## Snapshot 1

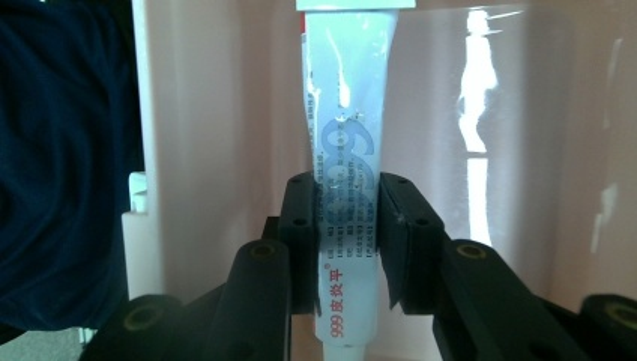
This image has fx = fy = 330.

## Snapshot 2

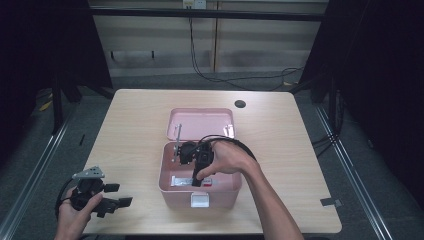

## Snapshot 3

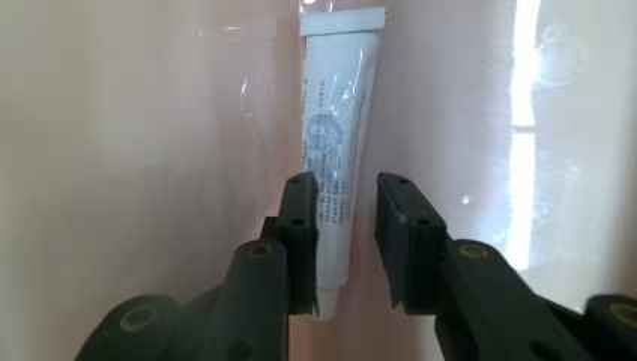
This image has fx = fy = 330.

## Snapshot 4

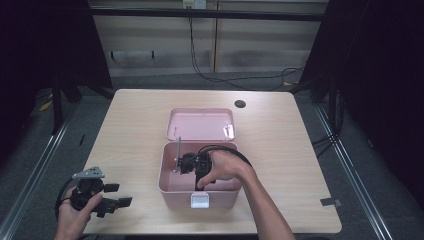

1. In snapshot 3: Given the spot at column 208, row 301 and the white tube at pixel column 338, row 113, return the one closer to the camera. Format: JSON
{"answer": "spot at column 208, row 301"}
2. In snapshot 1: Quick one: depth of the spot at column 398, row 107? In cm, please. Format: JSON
{"answer_cm": 18.7}
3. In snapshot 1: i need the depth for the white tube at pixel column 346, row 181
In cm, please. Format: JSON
{"answer_cm": 9.5}
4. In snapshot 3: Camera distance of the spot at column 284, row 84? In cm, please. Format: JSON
{"answer_cm": 15.1}
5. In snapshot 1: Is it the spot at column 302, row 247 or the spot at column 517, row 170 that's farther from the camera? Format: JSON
{"answer": "spot at column 517, row 170"}
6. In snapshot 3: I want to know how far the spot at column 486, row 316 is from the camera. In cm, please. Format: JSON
{"answer_cm": 5.3}
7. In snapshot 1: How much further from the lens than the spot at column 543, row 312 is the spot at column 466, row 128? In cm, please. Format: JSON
{"answer_cm": 12.7}
